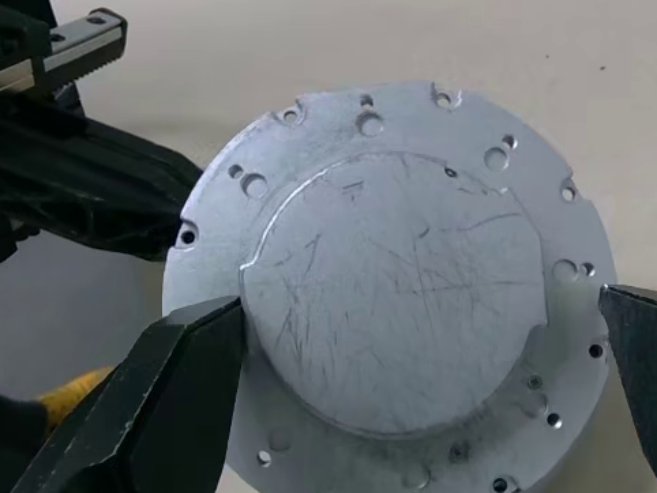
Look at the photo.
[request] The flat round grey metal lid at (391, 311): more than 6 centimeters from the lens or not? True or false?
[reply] True.
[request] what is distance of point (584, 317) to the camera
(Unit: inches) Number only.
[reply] 3.9
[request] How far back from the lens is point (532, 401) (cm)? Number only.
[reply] 9.6
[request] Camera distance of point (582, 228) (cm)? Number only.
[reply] 10.0
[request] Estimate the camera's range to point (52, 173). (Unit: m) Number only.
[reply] 0.137
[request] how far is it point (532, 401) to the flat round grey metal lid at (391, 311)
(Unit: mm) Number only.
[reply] 31
